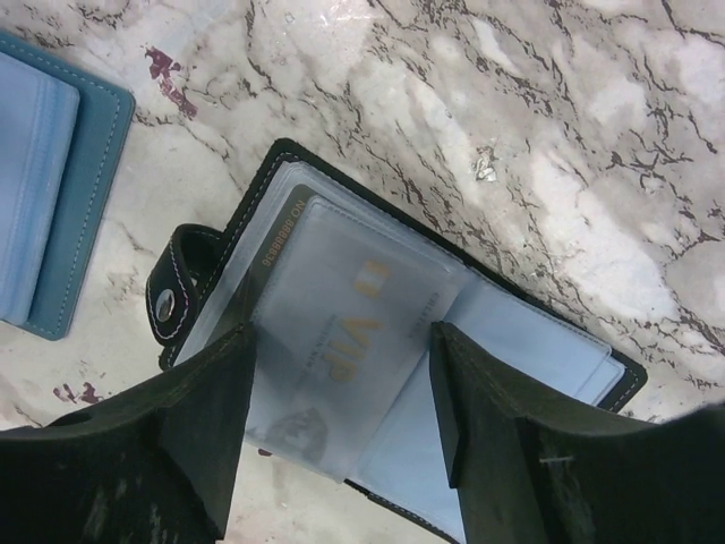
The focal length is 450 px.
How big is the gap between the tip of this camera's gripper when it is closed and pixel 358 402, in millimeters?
28

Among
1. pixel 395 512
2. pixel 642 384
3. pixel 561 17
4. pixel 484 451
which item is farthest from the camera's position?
pixel 395 512

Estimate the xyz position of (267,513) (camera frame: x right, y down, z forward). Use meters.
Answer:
(-0.044, 0.106, 0.196)

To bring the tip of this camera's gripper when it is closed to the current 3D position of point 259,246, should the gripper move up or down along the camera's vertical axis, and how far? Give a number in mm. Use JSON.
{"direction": "up", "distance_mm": 29}

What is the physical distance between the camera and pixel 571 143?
0.480 feet

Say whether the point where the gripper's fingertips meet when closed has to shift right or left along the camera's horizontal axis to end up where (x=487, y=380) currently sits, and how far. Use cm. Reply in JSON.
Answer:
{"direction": "right", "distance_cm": 3.2}

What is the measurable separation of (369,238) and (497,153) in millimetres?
53

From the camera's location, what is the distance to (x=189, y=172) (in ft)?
0.520

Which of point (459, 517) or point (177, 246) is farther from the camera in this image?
point (459, 517)

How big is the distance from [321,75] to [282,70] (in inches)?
0.51

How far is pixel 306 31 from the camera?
0.143 metres

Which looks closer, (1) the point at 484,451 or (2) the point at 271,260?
(1) the point at 484,451

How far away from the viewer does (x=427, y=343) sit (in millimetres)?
151

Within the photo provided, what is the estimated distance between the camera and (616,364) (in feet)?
0.537

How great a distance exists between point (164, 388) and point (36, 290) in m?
0.116

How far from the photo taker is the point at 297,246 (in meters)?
0.143

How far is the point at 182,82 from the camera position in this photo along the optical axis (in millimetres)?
150

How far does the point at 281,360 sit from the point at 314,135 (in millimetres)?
78

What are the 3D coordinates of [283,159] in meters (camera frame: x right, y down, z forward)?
(-0.028, -0.039, 0.150)

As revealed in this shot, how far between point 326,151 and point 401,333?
6.7 centimetres

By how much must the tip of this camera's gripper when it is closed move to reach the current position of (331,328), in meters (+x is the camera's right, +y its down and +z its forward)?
(-0.006, -0.002, 0.001)

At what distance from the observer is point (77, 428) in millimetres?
66

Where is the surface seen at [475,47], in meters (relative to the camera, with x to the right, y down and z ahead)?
(0.035, -0.073, 0.141)

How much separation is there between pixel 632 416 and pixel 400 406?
9.2cm

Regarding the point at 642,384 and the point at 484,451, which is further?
the point at 642,384

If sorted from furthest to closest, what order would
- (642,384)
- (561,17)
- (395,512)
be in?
1. (395,512)
2. (642,384)
3. (561,17)

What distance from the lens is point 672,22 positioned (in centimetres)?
13.5
